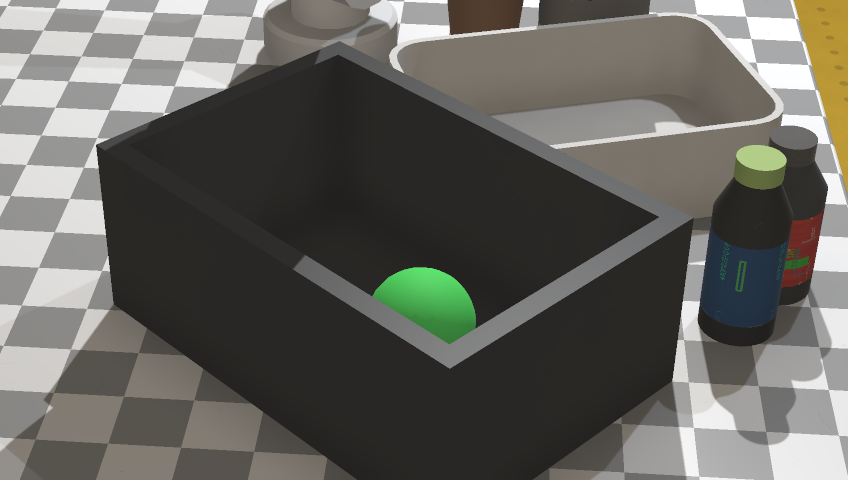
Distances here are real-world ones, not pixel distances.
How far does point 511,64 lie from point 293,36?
0.181 m

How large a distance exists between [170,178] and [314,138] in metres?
0.171

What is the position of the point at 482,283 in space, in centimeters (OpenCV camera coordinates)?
(3.9, 2.9, 108.1)

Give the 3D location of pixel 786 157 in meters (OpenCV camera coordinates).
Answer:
(0.226, -0.052, 1.023)

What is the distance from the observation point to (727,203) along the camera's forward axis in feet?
3.264

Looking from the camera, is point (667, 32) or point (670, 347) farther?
point (667, 32)

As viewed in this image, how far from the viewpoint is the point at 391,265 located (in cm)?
109.7

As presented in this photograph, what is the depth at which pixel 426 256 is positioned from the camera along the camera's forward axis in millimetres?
1107

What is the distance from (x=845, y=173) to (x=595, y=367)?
175.9 cm

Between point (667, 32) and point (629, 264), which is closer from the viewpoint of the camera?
point (629, 264)

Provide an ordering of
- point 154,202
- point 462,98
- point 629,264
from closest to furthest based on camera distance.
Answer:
1. point 629,264
2. point 154,202
3. point 462,98

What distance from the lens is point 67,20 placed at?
139.5cm

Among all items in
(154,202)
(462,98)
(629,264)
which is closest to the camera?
(629,264)

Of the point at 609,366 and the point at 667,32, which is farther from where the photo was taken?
the point at 667,32

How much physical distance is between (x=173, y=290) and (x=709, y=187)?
0.388 m

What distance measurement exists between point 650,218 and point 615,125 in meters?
0.323

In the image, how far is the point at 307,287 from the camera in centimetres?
88.6

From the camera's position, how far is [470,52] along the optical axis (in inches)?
48.57

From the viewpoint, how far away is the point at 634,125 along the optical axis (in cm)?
125.8

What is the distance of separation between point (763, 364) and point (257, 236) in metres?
0.332

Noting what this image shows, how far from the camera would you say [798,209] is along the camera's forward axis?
1030 mm

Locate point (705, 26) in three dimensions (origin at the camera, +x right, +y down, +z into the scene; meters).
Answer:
(0.215, -0.163, 1.250)

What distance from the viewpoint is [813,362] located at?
1.023 meters
